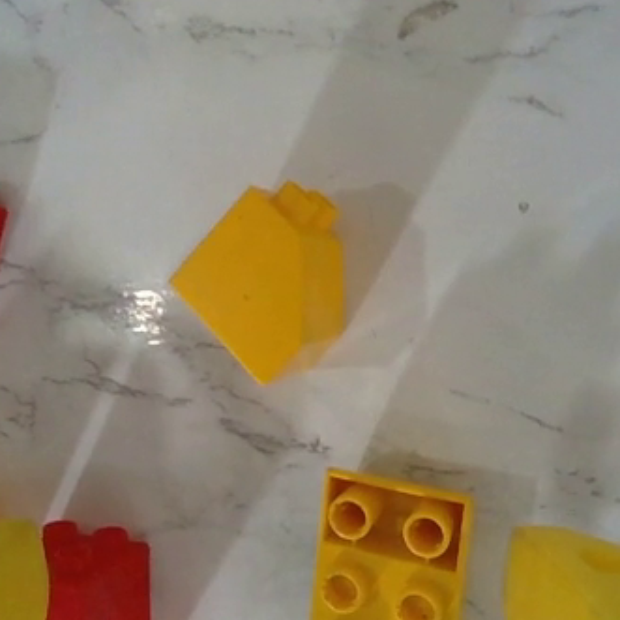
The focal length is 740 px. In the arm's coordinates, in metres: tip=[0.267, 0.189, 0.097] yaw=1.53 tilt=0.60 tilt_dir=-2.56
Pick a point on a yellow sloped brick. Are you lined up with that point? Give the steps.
Yellow sloped brick: at (263, 276)
Spot straight below the gripper: (414, 446)
Error right in the image ≈ -0.025 m
Error up in the image ≈ 0.039 m
Image right, in the arm's axes = (cos(yaw), sin(yaw)) = (cos(1.53), sin(1.53)) = (0.041, 0.999)
Image up, in the arm's axes = (-sin(yaw), cos(yaw)) = (-0.999, 0.041)
Move = error right * image right + error up * image up = -0.025 * (0.041, 0.999) + 0.039 * (-0.999, 0.041) = (-0.040, -0.023) m
Goal = tip + move = (0.267, 0.189) + (-0.040, -0.023) = (0.227, 0.166) m
Length of the move = sqrt((-0.040)^2 + (-0.023)^2) = 0.046 m
Lined up (within 0.02 m)? 0.046 >= 0.02, so no
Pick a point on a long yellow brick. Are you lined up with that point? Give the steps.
Long yellow brick: at (384, 592)
Spot straight below the gripper: (414, 446)
Error right in the image ≈ -0.003 m
Error up in the image ≈ -0.028 m
Image right, in the arm's axes = (cos(yaw), sin(yaw)) = (cos(1.53), sin(1.53)) = (0.041, 0.999)
Image up, in the arm's axes = (-sin(yaw), cos(yaw)) = (-0.999, 0.041)
Move = error right * image right + error up * image up = -0.003 * (0.041, 0.999) + (-0.028) * (-0.999, 0.041) = (0.028, -0.004) m
Goal = tip + move = (0.267, 0.189) + (0.028, -0.004) = (0.295, 0.185) m
Length of the move = sqrt(0.028^2 + (-0.004)^2) = 0.028 m
Lined up (within 0.02 m)? 0.028 >= 0.02, so no
